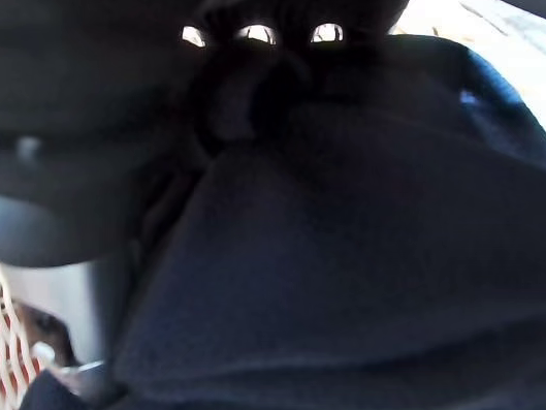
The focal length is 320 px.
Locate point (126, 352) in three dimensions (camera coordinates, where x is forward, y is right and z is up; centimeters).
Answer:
(6.6, -3.1, -3.1)

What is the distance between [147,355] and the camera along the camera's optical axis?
0.214 feet

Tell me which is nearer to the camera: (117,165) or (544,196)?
(117,165)

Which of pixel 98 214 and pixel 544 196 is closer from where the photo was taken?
pixel 98 214

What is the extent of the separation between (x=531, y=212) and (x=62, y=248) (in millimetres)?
112

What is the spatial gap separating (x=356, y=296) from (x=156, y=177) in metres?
0.05

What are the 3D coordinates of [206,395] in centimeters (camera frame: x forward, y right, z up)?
(6.8, -1.4, -4.1)

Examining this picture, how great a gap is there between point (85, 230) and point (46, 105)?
0.97 inches

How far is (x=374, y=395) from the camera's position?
0.07 m

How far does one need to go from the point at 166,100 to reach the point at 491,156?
8.6 cm

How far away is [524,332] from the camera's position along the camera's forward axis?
0.08 m

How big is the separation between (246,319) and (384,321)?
3.1 cm

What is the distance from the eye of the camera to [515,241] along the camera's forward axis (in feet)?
0.28

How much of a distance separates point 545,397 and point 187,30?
0.12 m

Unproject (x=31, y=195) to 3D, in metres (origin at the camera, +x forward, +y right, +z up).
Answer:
(0.055, -0.043, 0.002)

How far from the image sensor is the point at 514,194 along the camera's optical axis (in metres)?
0.09

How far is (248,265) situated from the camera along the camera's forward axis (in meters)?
0.07

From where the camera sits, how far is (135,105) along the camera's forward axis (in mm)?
59

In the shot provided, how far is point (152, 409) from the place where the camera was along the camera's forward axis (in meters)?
0.07

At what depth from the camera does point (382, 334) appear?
0.07m
